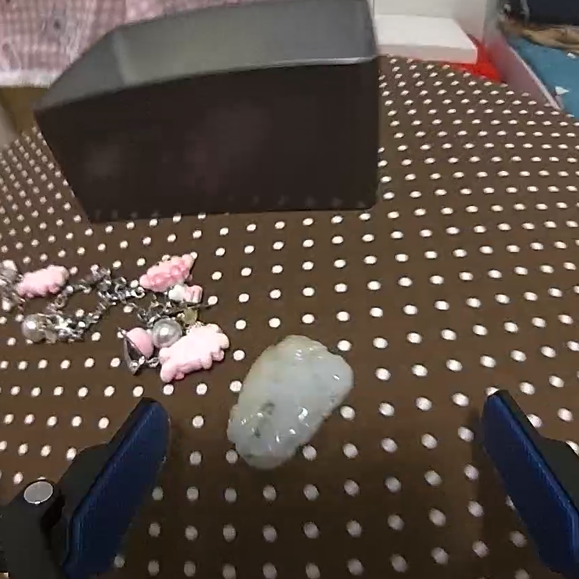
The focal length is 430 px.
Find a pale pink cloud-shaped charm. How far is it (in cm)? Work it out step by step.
Pixel: (203, 344)
Opposite edges: (159, 374), (223, 333)
Apparent size = √((223 - 159)² + (374 - 333)²) = 76 px
Actual size ≈ 2.6 cm
Depth = focal length · actual size / apparent size = 430 · 2.6 / 76 = 14.7 cm
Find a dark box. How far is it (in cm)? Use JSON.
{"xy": [249, 106], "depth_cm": 14.0}
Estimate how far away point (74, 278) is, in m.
0.170
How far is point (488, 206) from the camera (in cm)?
17.9
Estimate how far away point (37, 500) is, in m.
0.063
